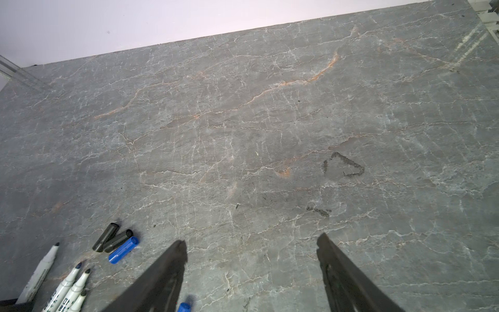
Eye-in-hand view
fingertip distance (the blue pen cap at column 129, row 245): 0.222 m
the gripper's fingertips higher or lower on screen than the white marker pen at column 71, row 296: higher
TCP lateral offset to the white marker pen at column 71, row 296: 0.225 m left
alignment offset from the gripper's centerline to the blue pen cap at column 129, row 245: 0.161 m left, 0.121 m down
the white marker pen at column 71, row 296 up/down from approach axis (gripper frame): 0.165 m down
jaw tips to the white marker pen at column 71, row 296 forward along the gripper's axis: 0.060 m
